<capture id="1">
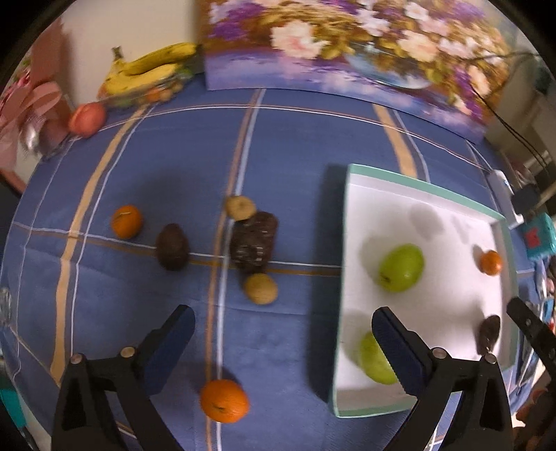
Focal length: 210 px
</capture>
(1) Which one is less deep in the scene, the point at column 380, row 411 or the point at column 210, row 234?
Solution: The point at column 380, row 411.
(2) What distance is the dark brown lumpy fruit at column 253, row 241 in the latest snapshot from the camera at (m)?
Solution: About 0.163 m.
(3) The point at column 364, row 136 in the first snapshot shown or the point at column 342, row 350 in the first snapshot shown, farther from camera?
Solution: The point at column 364, row 136 in the first snapshot shown.
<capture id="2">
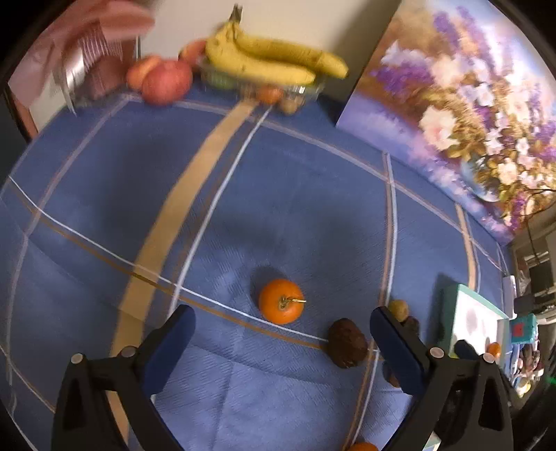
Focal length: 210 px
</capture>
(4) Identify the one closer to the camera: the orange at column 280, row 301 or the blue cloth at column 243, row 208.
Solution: The orange.
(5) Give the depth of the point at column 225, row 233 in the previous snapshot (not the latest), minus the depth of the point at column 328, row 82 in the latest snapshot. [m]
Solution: -0.100 m.
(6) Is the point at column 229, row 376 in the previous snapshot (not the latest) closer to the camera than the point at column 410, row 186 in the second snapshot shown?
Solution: Yes.
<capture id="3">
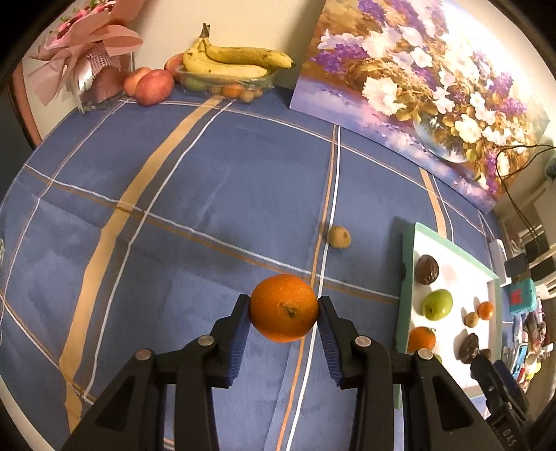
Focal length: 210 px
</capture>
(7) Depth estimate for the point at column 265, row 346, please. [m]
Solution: About 0.171 m.
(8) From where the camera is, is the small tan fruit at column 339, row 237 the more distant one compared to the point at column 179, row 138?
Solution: No.
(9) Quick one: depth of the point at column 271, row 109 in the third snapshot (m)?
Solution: About 0.319 m.
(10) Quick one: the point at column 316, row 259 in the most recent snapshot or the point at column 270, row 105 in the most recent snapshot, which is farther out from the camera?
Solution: The point at column 270, row 105 in the most recent snapshot.
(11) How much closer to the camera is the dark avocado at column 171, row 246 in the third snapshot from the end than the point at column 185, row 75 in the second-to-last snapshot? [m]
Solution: 0.038 m.
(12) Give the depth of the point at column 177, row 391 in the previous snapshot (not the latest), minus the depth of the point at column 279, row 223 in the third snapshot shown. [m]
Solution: -0.098 m.
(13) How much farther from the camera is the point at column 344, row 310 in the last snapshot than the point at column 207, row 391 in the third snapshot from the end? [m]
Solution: 0.075 m.
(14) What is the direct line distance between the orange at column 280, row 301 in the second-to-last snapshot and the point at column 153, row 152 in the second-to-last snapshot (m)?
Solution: About 0.207 m.
